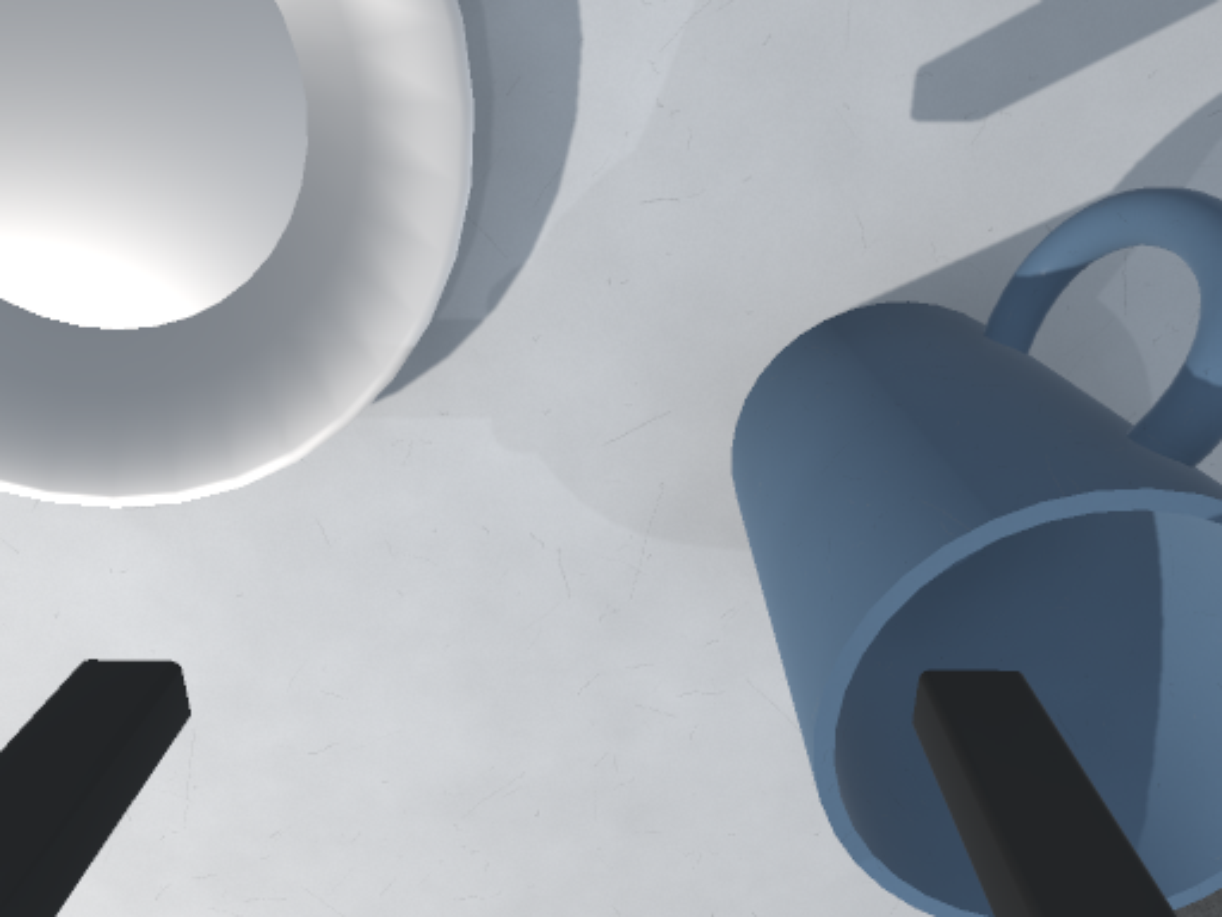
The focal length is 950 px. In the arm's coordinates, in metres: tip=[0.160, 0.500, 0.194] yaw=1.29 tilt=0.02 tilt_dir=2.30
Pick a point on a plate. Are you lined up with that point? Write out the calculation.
Plate: at (215, 230)
Going straight down, the gripper lands at: (582, 404)
Offset right in the picture: about -0.082 m
Offset up in the picture: about 0.042 m
Picture right, in the arm's axes = (cos(yaw), sin(yaw)) = (cos(1.29), sin(1.29)) = (0.277, 0.961)
Picture up, in the arm's axes = (-sin(yaw), cos(yaw)) = (-0.961, 0.277)
Move = offset right * picture right + offset up * picture up = -0.082 * (0.277, 0.961) + 0.042 * (-0.961, 0.277) = (-0.063, -0.067) m
New position = tip + move = (0.160, 0.500) + (-0.063, -0.067) = (0.097, 0.433) m
Length of the move = sqrt((-0.063)^2 + (-0.067)^2) = 0.092 m
Lined up (within 0.02 m)? 0.092 >= 0.02, so no
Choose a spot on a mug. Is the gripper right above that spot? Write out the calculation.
Mug: at (1070, 605)
Going straight down, the gripper lands at: (582, 404)
Offset right in the picture: about 0.106 m
Offset up in the picture: about -0.031 m
Picture right, in the arm's axes = (cos(yaw), sin(yaw)) = (cos(1.29), sin(1.29)) = (0.277, 0.961)
Picture up, in the arm's axes = (-sin(yaw), cos(yaw)) = (-0.961, 0.277)
Move = offset right * picture right + offset up * picture up = 0.106 * (0.277, 0.961) + (-0.031) * (-0.961, 0.277) = (0.059, 0.093) m
New position = tip + move = (0.160, 0.500) + (0.059, 0.093) = (0.219, 0.593) m
Length of the move = sqrt(0.059^2 + 0.093^2) = 0.110 m
Lined up (within 0.02 m)? 0.110 >= 0.02, so no
